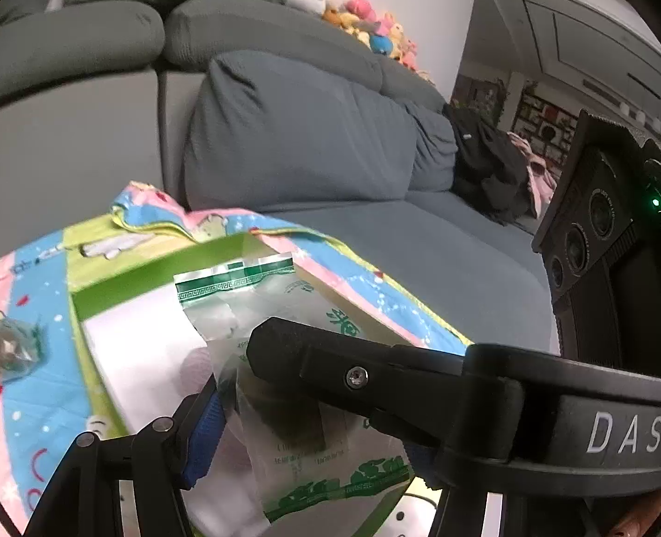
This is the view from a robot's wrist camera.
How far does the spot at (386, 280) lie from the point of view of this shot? It's 40.8 cm away.
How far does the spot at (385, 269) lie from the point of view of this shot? It's 46.0 cm away.
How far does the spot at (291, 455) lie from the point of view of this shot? It's 7.6 cm away.
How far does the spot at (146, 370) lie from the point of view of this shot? It's 19.4 cm away.
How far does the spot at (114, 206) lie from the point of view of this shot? It's 36.7 cm away.
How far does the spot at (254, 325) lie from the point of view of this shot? It's 9.8 cm away.
